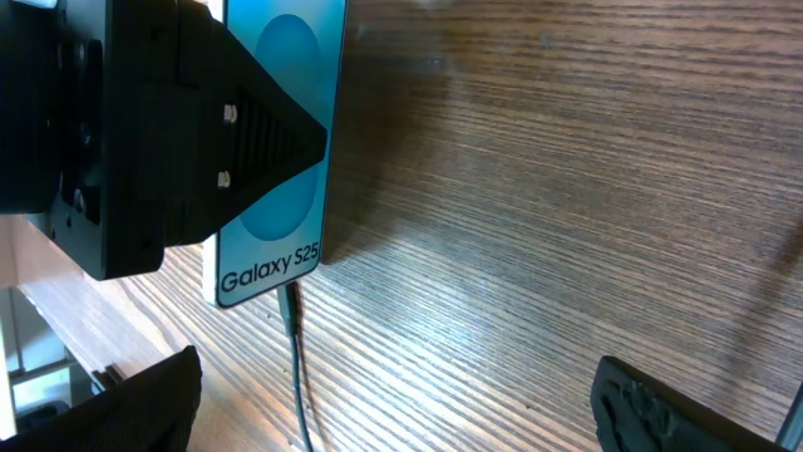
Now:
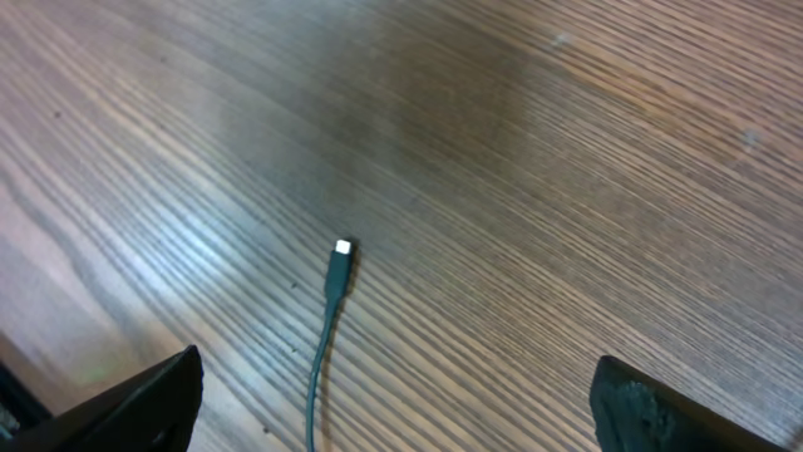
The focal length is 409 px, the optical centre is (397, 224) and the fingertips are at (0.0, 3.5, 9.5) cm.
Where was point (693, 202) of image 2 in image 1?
[518, 131]
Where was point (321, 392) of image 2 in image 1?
[309, 402]
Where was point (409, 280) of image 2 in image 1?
[332, 289]
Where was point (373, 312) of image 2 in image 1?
[319, 324]
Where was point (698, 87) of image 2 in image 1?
[478, 13]
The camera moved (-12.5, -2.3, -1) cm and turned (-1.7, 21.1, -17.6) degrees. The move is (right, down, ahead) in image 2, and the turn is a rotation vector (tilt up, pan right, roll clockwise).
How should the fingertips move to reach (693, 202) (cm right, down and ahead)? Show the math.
Match in image 1: (518, 131)
Lens distortion: small
Corrected for the turn = (518, 131) rotated by (1.7, -21.1, 17.6) degrees = (390, 140)
Parallax in x = 390 - 693 = -303 px
Pixels from centre = 390 - 397 = -7 px
Depth = (focal length * move right - pixels from centre * move ahead) / parallax = (409 * (-12.5) - (-7) * (-1)) / (-303) = (-5112.5 - 7) / (-303) = -5119.5 / (-303) = 16.9 cm
Right of the camera: about 12.4 cm
Down from the camera: about -0.9 cm
From the fingertips = (right, down, depth) - fingertips = (12.4, -0.9, 16.9) - (0.0, 3.5, 9.5) = (12.4, -4.4, 7.4) cm
Between the fingers? no
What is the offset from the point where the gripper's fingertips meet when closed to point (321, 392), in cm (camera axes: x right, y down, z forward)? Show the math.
Match in image 1: (309, 402)
Lens distortion: small
Corrected for the turn = (309, 402) rotated by (1.7, -21.1, 17.6) degrees = (72, 354)
Parallax in x = 72 - 321 = -249 px
Pixels from centre = 72 - 397 = -325 px
Depth = (focal length * move right - pixels from centre * move ahead) / parallax = (409 * (-12.5) - (-325) * (-1)) / (-249) = (-5112.5 - 325) / (-249) = -5437.5 / (-249) = 21.8 cm
Right of the camera = (x - centre x) * depth / focal length = (321 - 397) * 21.8 / 409 = -4.1 cm
Down from the camera = (y - centre y) * depth / focal length = (392 - 224) * 21.8 / 409 = 9.0 cm
From the fingertips = (right, down, depth) - fingertips = (-4.1, 9.0, 21.8) - (0.0, 3.5, 9.5) = (-4.1, 5.5, 12.3) cm
Between the fingers? no
